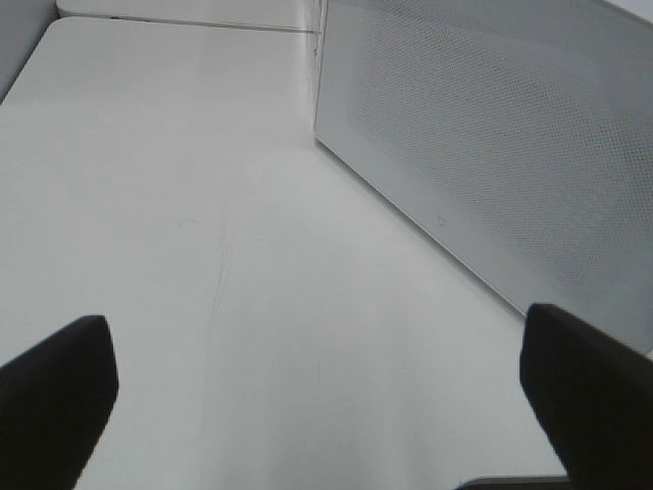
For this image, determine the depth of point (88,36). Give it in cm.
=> 66.0 centimeters
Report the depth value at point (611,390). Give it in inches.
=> 3.5 inches
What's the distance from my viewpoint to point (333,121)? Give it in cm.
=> 51.7 centimeters
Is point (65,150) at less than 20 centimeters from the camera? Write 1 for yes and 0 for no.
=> 0
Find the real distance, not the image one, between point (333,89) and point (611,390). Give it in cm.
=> 43.4 centimeters
